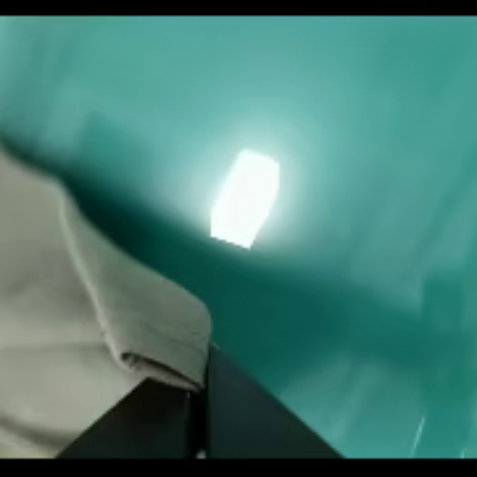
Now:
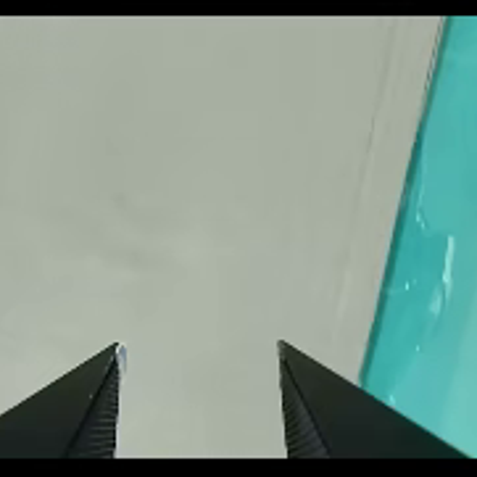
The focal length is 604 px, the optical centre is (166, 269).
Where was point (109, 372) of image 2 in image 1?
on the gripper
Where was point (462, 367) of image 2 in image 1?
out of view
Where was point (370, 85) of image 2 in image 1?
out of view
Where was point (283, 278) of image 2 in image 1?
out of view
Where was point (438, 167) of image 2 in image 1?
out of view
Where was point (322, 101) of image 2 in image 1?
out of view
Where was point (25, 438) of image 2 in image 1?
on the gripper
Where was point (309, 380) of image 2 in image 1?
on the gripper
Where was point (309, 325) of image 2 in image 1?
out of view
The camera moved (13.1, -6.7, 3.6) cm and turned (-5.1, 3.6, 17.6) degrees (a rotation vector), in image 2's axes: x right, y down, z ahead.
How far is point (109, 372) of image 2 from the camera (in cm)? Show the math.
Same point in image 1: it moves with the camera, so can't triangulate
Estimated depth ≈ 14.8 cm
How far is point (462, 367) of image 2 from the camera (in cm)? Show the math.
Same point in image 1: out of view, so can't triangulate
Estimated depth ≈ 30.9 cm
